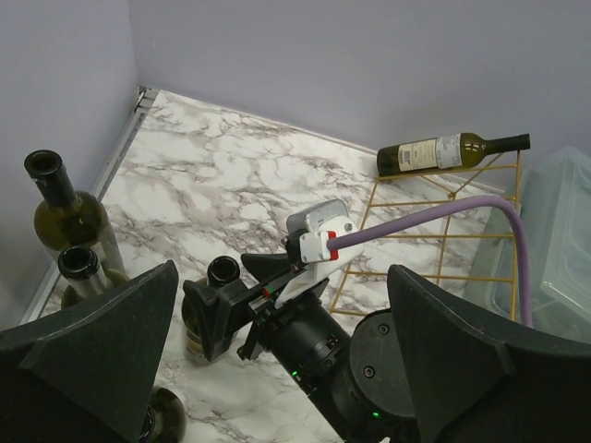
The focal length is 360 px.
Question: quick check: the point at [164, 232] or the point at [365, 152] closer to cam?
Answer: point at [164, 232]

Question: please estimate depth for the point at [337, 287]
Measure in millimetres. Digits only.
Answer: 672

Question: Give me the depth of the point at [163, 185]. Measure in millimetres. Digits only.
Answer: 677

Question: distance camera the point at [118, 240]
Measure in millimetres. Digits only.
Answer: 603

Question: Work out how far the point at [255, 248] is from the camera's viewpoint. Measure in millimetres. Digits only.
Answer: 666

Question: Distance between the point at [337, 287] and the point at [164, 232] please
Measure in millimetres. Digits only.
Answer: 326

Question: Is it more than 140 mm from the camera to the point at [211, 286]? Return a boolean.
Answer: True

